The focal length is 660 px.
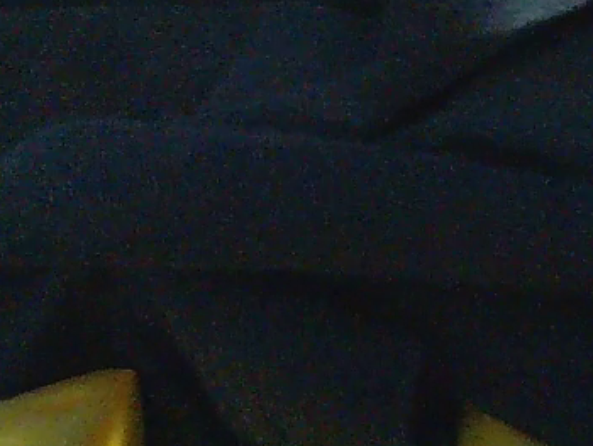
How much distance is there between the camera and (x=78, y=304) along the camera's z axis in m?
0.090

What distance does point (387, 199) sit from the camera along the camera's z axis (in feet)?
0.227

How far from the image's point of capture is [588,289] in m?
0.065

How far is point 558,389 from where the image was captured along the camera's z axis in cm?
6.7

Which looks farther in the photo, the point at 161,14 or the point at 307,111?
the point at 161,14

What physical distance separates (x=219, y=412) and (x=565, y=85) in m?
0.057

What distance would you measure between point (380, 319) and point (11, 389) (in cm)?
5.3

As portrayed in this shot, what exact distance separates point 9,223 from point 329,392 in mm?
41

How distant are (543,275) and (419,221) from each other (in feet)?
0.043

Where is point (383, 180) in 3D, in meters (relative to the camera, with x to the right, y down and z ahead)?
(0.009, -0.005, 0.070)

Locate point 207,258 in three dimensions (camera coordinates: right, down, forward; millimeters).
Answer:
(-10, 4, 72)

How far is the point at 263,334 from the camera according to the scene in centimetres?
7.6

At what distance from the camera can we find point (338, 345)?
0.242 feet

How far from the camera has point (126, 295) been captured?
8.9cm

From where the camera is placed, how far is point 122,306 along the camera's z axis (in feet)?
0.293

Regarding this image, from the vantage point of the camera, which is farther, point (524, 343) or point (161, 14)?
point (161, 14)

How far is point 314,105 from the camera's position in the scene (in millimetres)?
83

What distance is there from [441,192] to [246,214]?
21 millimetres

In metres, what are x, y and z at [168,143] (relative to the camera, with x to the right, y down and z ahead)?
(-0.015, -0.009, 0.076)

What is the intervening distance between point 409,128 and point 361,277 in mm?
19

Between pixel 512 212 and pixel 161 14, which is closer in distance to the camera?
pixel 512 212
